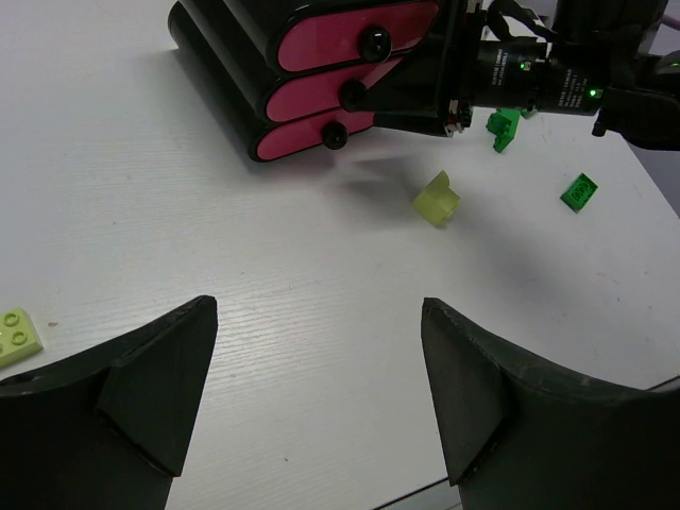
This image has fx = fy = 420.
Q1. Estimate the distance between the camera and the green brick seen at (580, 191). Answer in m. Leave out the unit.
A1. 0.589

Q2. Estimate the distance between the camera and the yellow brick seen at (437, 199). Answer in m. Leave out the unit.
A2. 0.470

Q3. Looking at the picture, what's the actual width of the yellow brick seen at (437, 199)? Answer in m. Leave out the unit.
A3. 0.046

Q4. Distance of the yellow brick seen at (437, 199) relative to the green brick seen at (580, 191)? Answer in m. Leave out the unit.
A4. 0.266

